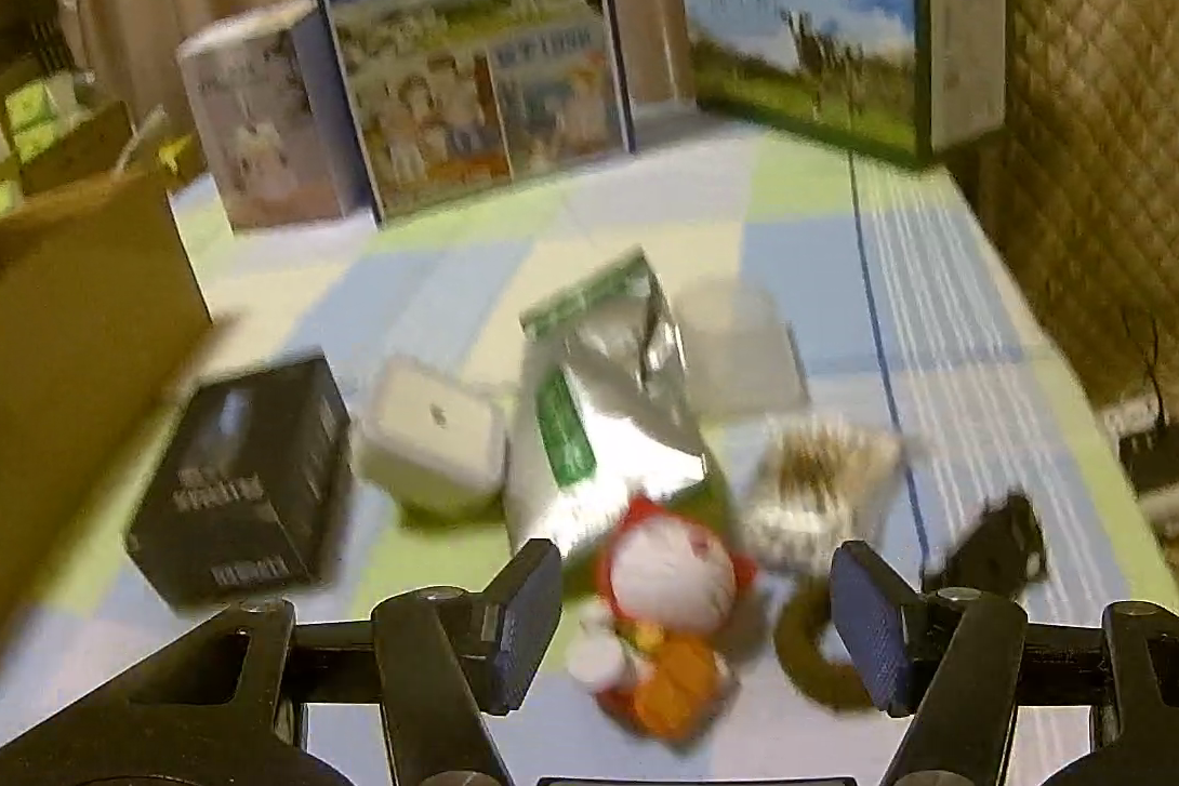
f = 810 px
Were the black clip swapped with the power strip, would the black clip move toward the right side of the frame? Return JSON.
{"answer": "yes"}
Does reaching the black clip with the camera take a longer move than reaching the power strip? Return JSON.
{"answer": "no"}
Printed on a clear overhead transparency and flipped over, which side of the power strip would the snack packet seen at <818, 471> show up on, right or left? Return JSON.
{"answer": "right"}
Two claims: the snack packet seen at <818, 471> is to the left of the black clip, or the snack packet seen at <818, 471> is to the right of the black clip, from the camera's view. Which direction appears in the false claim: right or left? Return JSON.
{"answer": "right"}
